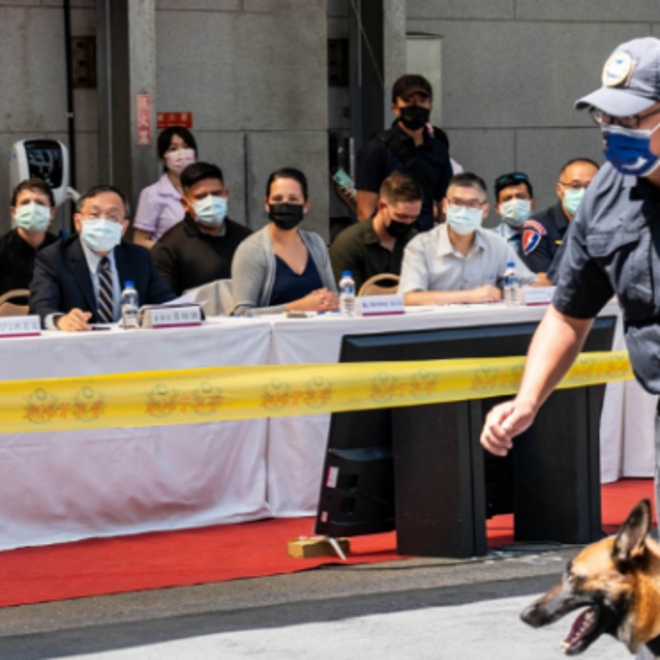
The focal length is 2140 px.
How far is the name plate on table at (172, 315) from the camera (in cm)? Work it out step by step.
Endpoints: (140, 317), (203, 313)
Physical size ≈ 28.6 cm
Apparent size = sqrt((203 - 140)^2 + (317 - 313)^2) = 63 px
Distance = focal length * physical size / apparent size = 2140 * 28.6 / 63 = 971.5 cm
